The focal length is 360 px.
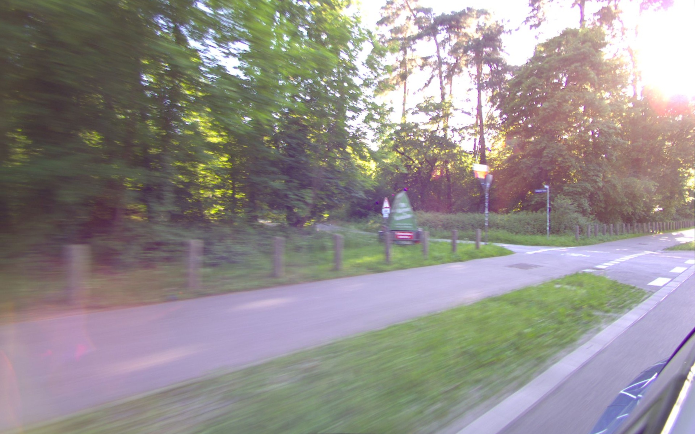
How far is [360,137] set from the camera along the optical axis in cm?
1270

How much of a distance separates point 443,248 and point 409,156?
87.8ft

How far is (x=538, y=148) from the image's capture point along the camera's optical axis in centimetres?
3106

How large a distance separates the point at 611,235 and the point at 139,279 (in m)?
25.6

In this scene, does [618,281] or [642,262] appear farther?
[642,262]

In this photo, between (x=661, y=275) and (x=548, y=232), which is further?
(x=548, y=232)

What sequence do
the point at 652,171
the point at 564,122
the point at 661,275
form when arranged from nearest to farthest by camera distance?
the point at 661,275 → the point at 564,122 → the point at 652,171

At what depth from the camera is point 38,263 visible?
21.2 ft

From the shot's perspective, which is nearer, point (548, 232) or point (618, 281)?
point (618, 281)

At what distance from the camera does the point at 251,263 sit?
807cm

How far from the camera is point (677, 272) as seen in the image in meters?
9.53

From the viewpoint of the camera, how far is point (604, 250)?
14659 millimetres

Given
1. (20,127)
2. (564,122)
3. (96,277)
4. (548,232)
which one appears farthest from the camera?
(564,122)

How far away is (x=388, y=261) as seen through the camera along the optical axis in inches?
370

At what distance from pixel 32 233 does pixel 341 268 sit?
20.0 feet

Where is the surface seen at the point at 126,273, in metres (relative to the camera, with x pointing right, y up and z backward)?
(-4.02, -1.08, -6.66)

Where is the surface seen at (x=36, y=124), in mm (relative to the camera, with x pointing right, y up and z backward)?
(-6210, 1715, -7282)

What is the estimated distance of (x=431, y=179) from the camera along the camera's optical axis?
40.1 meters

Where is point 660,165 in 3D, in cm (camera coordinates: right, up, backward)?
(2567, 370, -2901)

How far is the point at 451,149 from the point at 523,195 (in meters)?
9.08

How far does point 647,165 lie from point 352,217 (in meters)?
27.6

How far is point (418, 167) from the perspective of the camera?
3611 cm

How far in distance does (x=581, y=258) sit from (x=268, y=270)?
10.8 metres
